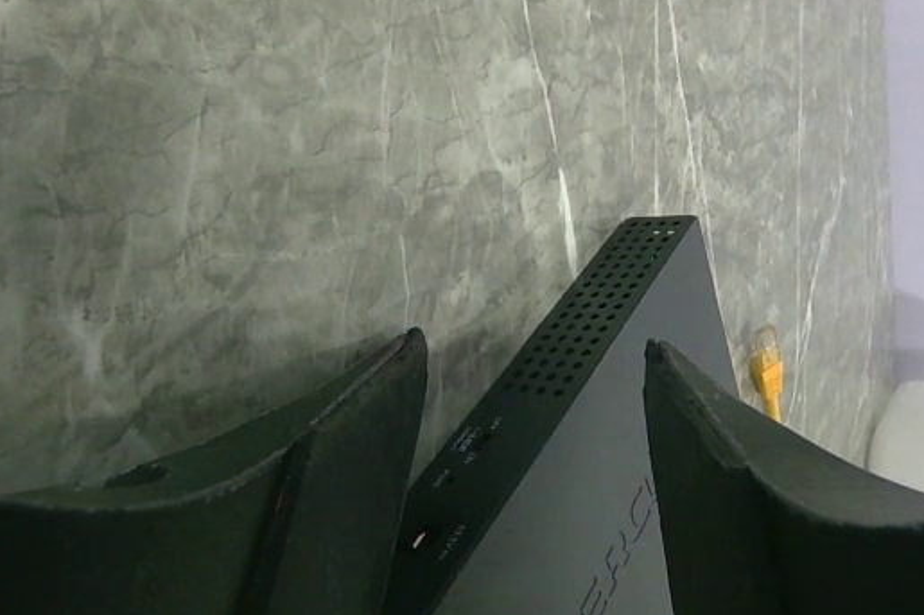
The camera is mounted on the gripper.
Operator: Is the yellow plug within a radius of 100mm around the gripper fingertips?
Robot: no
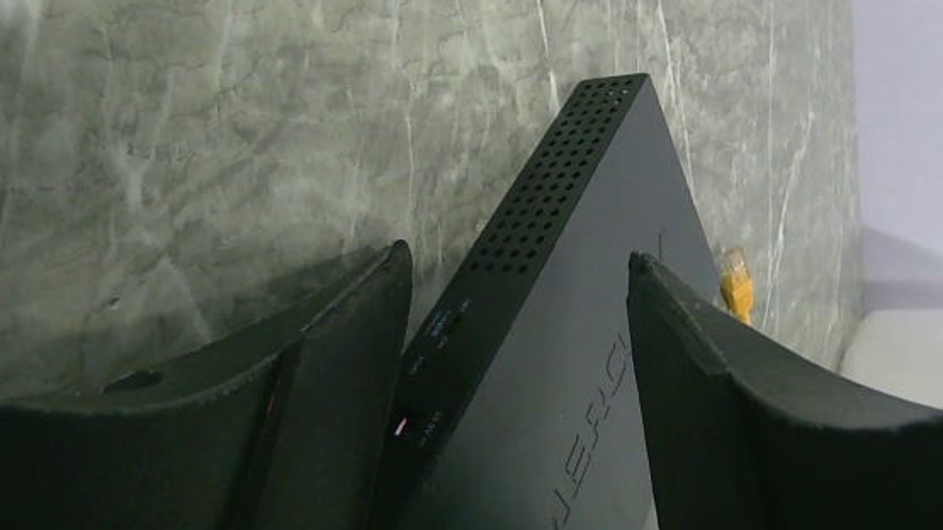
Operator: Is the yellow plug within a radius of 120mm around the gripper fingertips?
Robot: no
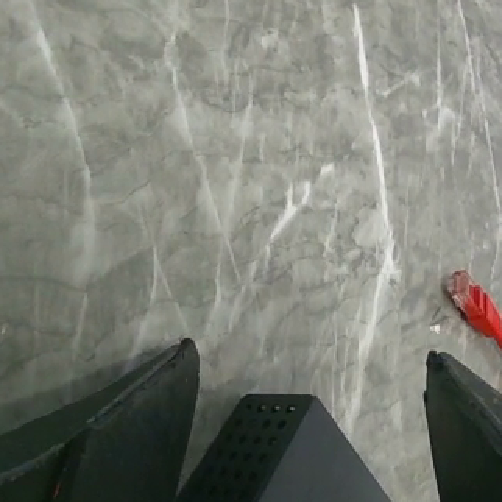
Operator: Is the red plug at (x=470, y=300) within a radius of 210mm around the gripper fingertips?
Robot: yes
